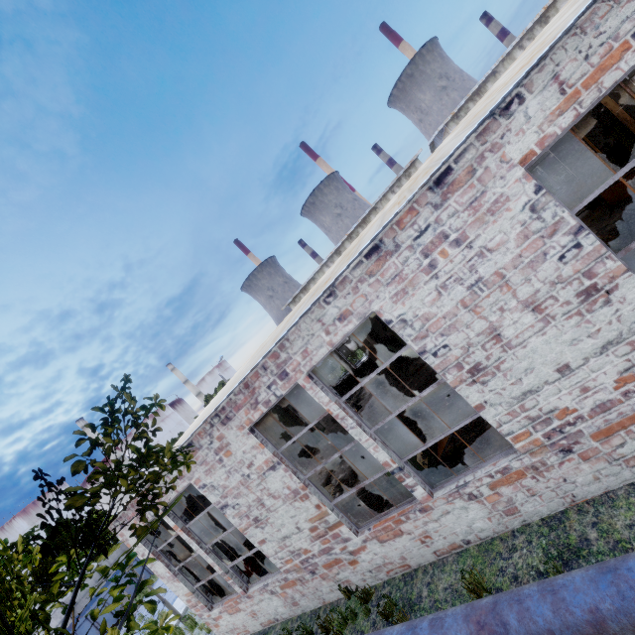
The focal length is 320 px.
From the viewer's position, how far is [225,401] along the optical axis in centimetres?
646

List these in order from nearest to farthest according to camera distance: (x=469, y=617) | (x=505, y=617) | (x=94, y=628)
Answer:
(x=505, y=617), (x=469, y=617), (x=94, y=628)

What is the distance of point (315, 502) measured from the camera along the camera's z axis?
21.5 ft

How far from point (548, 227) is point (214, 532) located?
12.9 metres

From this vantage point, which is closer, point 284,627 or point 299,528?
point 299,528

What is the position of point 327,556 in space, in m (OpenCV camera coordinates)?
(0.23, 5.22, 6.94)

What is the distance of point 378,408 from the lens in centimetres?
1426

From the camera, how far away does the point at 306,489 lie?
6.53m

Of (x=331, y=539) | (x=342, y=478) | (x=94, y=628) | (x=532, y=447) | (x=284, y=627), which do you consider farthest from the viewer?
(x=94, y=628)

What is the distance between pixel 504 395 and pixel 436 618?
2929 millimetres

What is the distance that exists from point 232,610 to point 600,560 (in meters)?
9.18

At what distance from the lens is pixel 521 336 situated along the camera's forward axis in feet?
14.3

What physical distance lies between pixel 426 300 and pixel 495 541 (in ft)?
14.4

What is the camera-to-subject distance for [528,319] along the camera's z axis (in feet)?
14.0

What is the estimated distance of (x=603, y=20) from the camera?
3205mm

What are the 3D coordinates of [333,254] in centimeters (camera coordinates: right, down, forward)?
(143, -549, 2766)

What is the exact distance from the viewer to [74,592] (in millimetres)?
3609

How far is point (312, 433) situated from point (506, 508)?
13.3 meters

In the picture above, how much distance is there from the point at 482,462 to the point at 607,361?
7.91ft

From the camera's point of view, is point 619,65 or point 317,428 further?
point 317,428

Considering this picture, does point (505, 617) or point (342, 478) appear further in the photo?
point (342, 478)

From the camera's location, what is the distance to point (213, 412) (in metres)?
6.48

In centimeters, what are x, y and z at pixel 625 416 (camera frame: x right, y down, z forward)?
(413, 132, 426)
